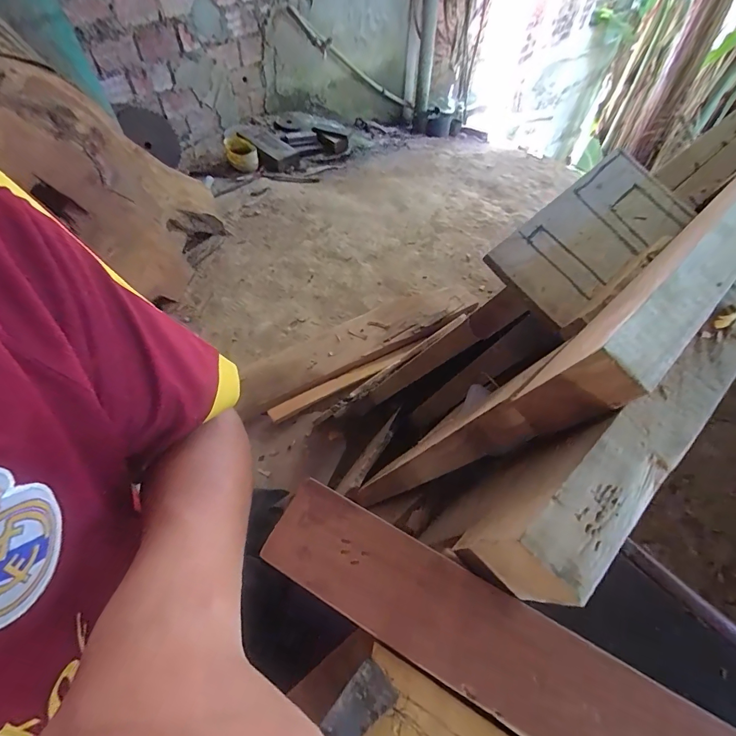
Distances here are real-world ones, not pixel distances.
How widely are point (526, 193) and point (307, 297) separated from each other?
4.791 ft

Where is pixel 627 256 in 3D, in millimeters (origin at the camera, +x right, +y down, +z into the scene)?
(310, -133, 467)

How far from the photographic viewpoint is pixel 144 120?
66.72 inches

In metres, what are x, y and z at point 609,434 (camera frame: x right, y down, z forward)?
(0.132, 0.036, 0.213)

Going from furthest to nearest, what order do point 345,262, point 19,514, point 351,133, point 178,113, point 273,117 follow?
point 351,133 → point 273,117 → point 178,113 → point 345,262 → point 19,514

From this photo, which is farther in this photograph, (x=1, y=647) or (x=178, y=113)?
(x=178, y=113)

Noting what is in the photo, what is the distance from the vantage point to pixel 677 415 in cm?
22.4

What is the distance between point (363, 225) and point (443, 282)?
1.549ft

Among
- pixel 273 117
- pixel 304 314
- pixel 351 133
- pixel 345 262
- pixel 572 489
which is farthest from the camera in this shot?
pixel 351 133

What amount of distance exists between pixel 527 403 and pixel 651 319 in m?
0.09

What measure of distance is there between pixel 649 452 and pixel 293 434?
3.024 ft

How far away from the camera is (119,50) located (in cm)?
150.9

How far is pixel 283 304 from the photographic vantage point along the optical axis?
1.37 m

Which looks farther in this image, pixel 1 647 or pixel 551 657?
pixel 551 657

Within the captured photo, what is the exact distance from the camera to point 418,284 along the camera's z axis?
4.717 ft

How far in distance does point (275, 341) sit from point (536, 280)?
100.3 cm

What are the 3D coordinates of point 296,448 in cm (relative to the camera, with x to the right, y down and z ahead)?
(-18.9, 21.1, 103.4)

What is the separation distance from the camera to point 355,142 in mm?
2262

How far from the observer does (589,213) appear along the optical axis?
47.4cm

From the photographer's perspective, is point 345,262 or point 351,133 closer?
point 345,262

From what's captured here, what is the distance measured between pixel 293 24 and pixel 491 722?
2486mm

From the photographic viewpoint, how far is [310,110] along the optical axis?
2.17 metres

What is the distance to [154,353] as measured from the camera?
0.796 ft
